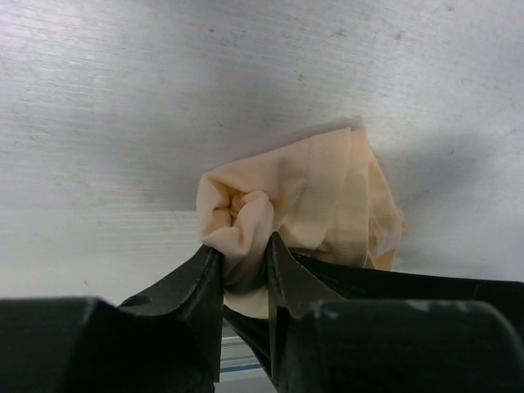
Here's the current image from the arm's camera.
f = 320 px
Left of the end effector or right of it, where's the underwear at (304, 201)?

Right.

how far do the fingers have to go forward to get to the underwear at (304, 201)
Give it in centimetres.

1.3 centimeters.

